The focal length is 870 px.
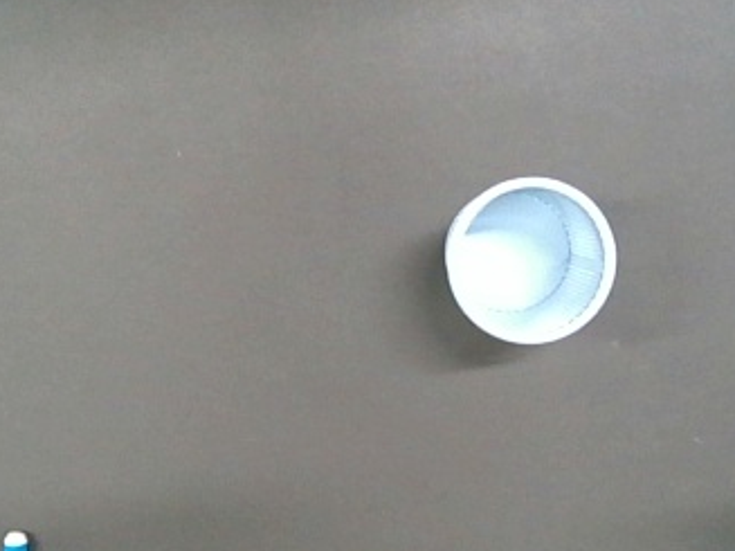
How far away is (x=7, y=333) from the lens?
57.6 centimetres

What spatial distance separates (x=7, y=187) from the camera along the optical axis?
22.36 inches

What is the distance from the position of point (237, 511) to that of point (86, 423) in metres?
0.118

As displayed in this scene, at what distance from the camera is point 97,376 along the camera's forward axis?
578 mm

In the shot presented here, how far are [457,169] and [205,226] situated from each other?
167 millimetres

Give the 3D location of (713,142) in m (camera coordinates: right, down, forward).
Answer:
(0.220, -0.084, 0.561)

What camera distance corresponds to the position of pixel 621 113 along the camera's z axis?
56.0 centimetres

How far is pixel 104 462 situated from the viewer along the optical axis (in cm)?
58.3

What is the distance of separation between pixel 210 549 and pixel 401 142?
30.3 centimetres

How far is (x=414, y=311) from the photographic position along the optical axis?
572mm

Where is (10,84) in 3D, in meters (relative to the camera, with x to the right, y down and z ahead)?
(-0.232, -0.124, 0.562)

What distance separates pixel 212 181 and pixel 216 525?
0.232 metres

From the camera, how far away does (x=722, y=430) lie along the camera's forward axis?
57.6 centimetres

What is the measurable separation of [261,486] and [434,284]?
0.589 ft

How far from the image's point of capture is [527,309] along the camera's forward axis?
0.558m

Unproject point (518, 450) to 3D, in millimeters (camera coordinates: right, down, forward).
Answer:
(100, 117, 579)

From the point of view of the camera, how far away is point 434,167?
1.849 ft

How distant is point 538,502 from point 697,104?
27.9 cm
